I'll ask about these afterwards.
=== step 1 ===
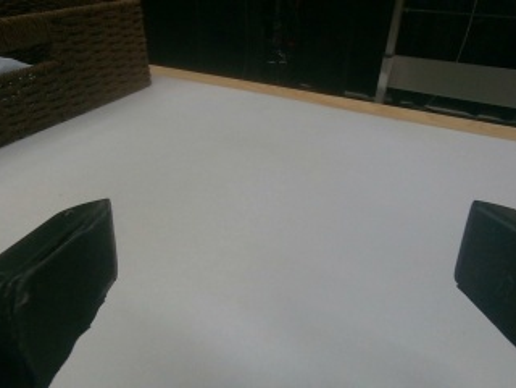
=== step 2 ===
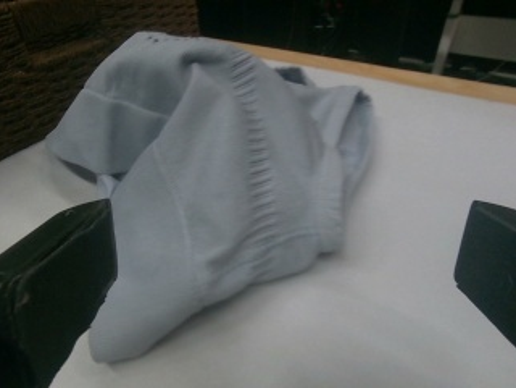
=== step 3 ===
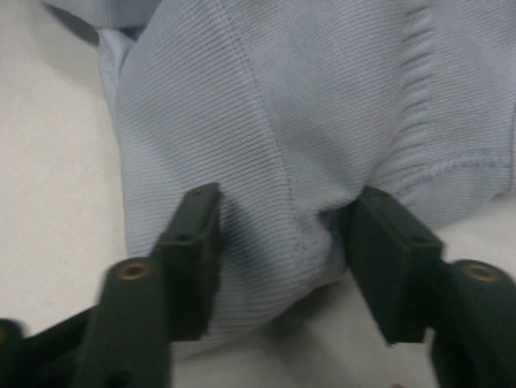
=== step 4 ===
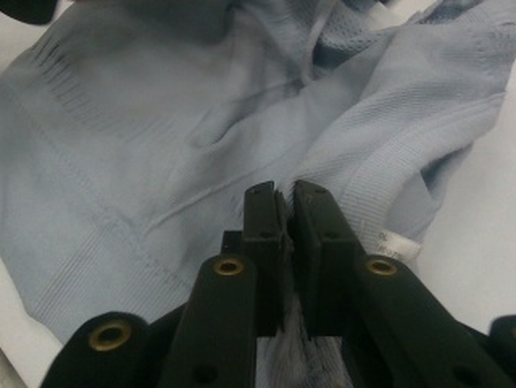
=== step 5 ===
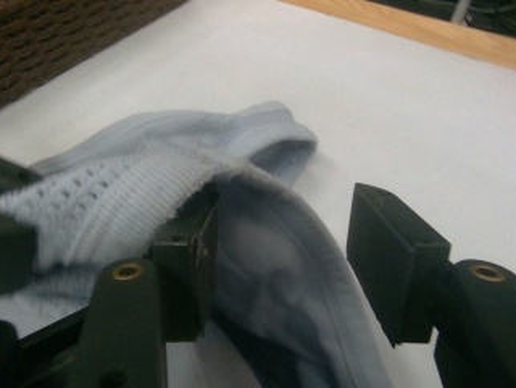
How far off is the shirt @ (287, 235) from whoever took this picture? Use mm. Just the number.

118

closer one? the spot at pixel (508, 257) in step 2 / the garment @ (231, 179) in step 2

spot at pixel (508, 257) in step 2

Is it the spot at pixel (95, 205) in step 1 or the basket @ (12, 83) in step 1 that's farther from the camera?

basket @ (12, 83) in step 1

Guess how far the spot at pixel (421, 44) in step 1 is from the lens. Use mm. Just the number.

1568

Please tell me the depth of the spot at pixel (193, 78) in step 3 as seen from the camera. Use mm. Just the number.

103

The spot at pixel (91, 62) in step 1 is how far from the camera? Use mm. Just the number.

430

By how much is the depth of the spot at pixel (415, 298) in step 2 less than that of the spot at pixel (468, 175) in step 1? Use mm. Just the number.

132

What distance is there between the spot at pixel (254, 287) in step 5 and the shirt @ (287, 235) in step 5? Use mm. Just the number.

32

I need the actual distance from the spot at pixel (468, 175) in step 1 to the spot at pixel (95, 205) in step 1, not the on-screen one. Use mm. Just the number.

342

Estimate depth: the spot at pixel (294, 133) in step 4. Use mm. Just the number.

193

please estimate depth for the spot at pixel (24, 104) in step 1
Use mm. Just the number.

374

